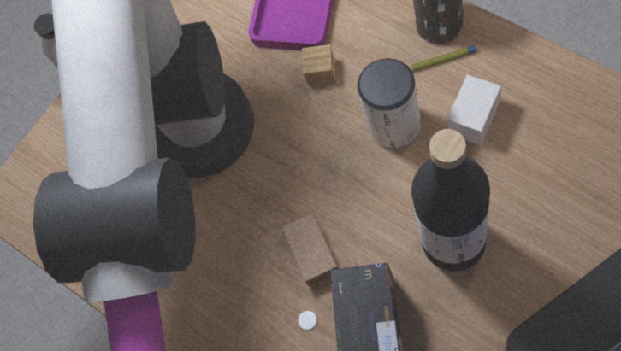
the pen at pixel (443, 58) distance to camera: 101.2 cm
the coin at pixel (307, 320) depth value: 93.5 cm
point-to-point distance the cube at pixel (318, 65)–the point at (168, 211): 35.3 cm
